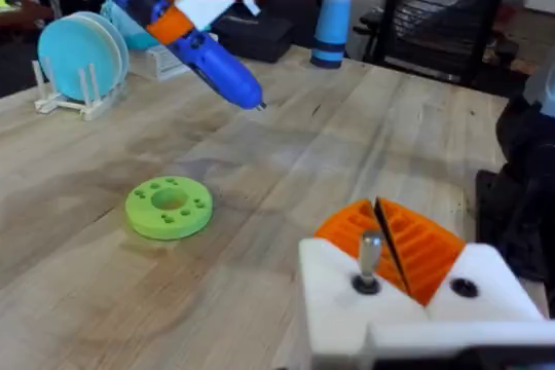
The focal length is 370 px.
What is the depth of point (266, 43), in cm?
81.4
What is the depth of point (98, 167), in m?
0.463
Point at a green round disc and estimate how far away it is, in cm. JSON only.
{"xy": [169, 205], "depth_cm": 41.3}
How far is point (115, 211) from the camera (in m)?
0.403
